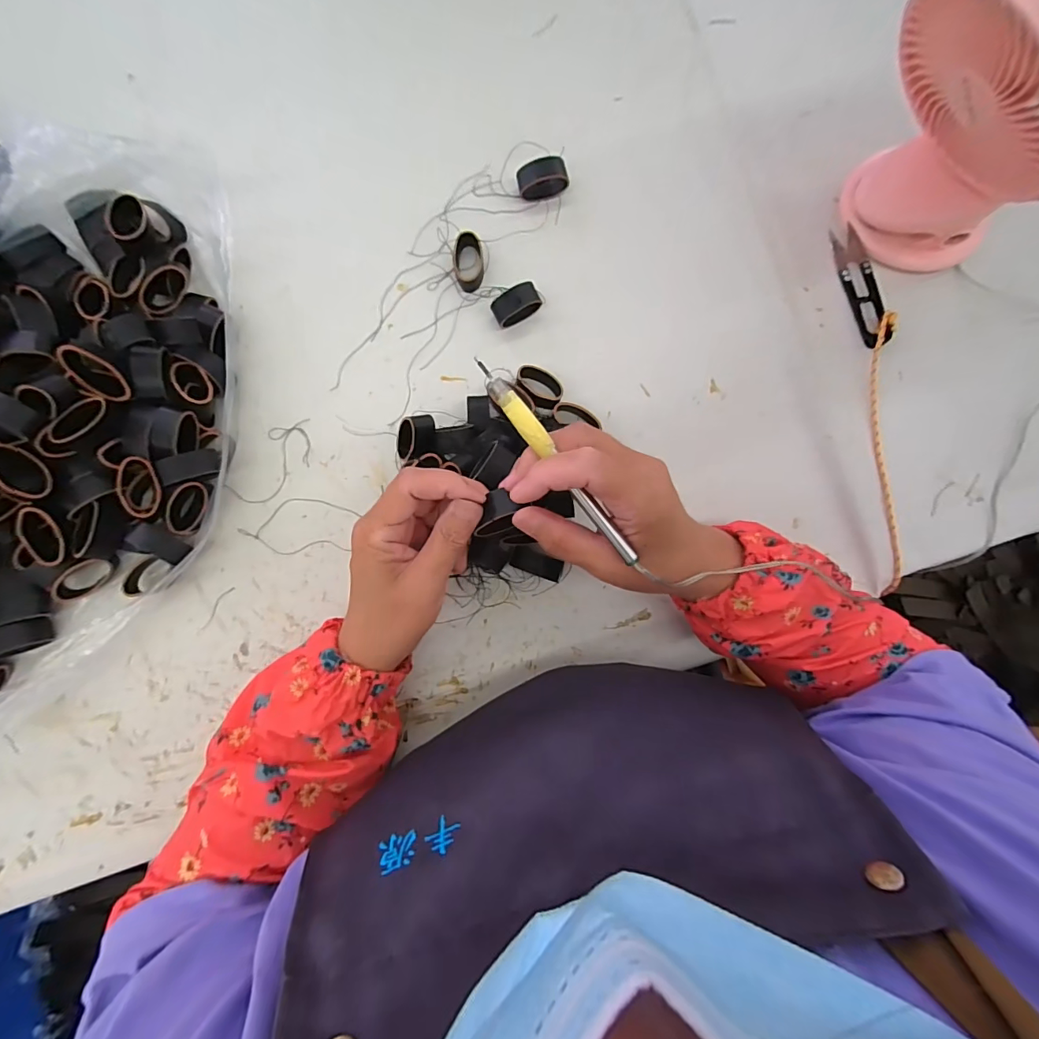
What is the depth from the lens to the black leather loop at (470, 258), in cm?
36.0
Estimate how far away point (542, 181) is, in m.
0.36
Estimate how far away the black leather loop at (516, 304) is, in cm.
35.5
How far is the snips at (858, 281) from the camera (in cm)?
36.7
